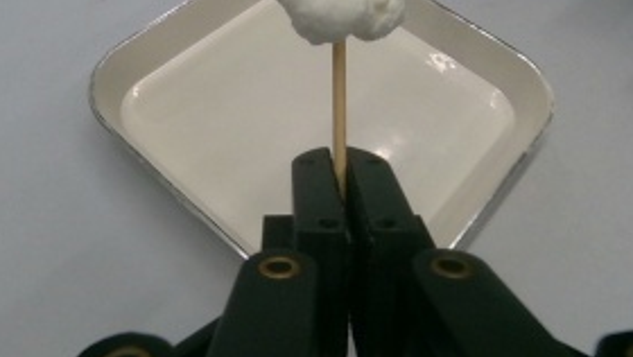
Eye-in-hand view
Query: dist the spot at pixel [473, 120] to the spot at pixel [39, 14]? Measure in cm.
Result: 20.8 cm
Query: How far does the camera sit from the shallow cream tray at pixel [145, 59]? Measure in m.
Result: 0.205 m
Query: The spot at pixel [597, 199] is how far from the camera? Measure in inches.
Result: 8.2 in
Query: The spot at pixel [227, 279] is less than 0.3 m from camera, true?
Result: yes
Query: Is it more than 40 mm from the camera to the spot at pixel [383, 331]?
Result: yes
